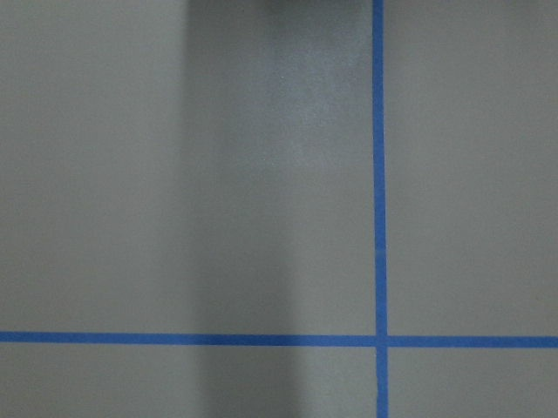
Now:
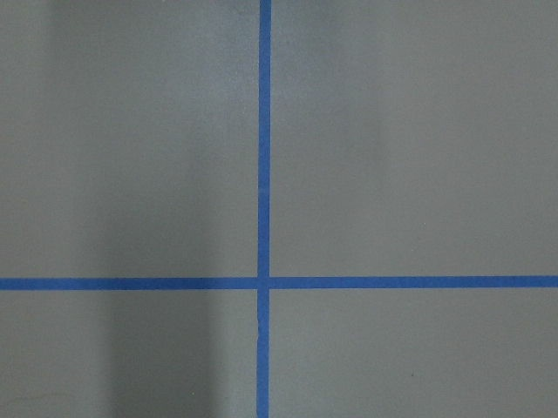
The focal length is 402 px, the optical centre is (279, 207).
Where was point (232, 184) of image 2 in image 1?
[349, 246]
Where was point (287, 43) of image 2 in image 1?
[399, 112]
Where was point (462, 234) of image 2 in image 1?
out of view
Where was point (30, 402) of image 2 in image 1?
out of view
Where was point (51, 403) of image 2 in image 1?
out of view
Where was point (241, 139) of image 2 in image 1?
[357, 204]
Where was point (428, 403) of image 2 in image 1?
out of view
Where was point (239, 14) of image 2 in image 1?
[353, 87]
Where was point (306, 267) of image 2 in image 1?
[423, 327]
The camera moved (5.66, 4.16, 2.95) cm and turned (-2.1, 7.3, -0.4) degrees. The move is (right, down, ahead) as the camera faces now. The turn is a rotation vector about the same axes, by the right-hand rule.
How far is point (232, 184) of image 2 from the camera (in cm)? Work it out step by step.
In image 1: (349, 246)
Lens distortion: small
With the camera's turn undone = (349, 246) rotated by (2.1, -7.3, 0.4) degrees = (297, 231)
Parallax in x = 297 − 232 = 65 px
Pixels from centre = 297 − 279 = 18 px
Depth = (focal length × move right − pixels from centre × move ahead) / parallax = (402 × 5.66 − 18 × 2.95) / 65 = (2275.32 − 53.1) / 65 = 2222.22 / 65 = 34.2 cm
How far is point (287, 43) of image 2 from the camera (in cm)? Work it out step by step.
In image 1: (399, 112)
Lens distortion: small
With the camera's turn undone = (399, 112) rotated by (2.1, -7.3, 0.4) degrees = (346, 100)
Parallax in x = 346 − 287 = 59 px
Pixels from centre = 346 − 279 = 67 px
Depth = (focal length × move right − pixels from centre × move ahead) / parallax = (402 × 5.66 − 67 × 2.95) / 59 = (2275.32 − 197.65) / 59 = 2077.67 / 59 = 35.2 cm
